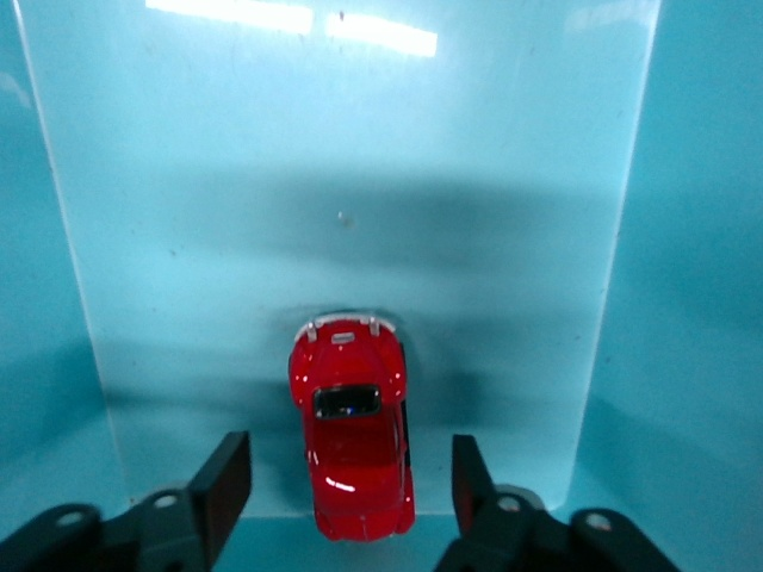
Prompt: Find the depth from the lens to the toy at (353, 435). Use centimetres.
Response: approx. 17.7 centimetres

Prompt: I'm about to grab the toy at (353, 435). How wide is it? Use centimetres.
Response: approx. 4.0 centimetres

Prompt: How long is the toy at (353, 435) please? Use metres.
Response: approx. 0.096 metres

